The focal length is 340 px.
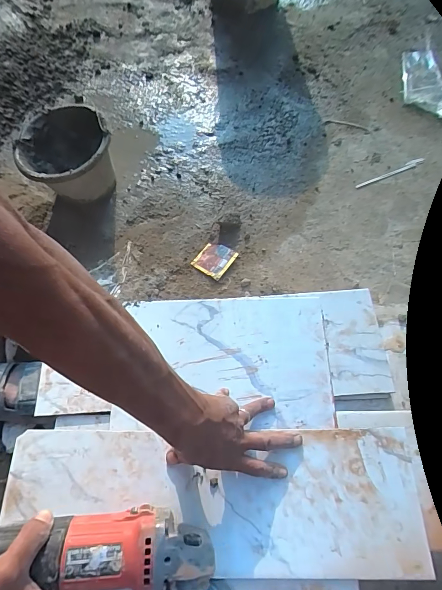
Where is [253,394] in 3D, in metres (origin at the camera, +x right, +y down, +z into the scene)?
(0.044, 0.135, 0.461)

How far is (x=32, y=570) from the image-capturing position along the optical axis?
0.308 metres

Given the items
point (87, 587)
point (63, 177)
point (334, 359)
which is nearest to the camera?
point (87, 587)

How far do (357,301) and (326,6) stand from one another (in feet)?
4.706

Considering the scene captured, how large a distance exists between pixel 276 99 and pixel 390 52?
464 mm

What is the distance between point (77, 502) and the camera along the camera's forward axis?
408 millimetres

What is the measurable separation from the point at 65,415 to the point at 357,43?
4.797 ft

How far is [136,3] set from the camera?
4.419ft

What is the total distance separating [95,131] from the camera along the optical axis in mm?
842

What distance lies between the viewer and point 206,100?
1.094 m

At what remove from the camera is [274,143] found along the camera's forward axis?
3.288ft

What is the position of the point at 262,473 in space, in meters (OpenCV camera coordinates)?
(0.048, 0.205, 0.391)

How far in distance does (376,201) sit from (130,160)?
0.686 metres

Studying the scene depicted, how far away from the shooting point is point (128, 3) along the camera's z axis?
4.281ft

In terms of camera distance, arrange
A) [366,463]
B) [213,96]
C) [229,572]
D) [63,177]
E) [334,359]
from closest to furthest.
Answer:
[229,572]
[366,463]
[334,359]
[63,177]
[213,96]

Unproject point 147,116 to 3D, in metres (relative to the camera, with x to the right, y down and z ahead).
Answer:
(-0.232, -0.564, 1.078)

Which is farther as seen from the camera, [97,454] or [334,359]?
[334,359]

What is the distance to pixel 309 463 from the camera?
41.8 cm

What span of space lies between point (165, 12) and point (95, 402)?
150.5cm

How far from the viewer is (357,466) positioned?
0.415 meters

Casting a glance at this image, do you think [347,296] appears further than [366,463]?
Yes

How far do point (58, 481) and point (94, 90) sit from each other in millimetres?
1192

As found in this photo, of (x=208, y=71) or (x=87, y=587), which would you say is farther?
(x=208, y=71)
